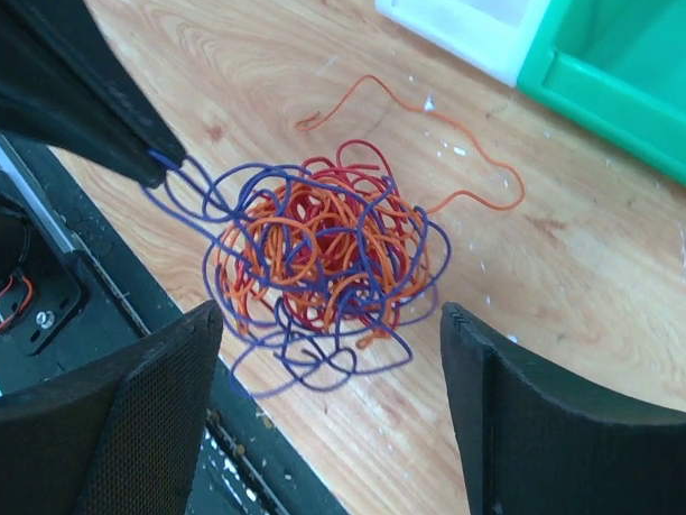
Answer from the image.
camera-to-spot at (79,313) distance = 0.390 metres
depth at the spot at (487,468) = 0.101 metres
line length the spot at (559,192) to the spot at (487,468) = 0.227 metres
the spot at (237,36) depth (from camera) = 0.417 metres
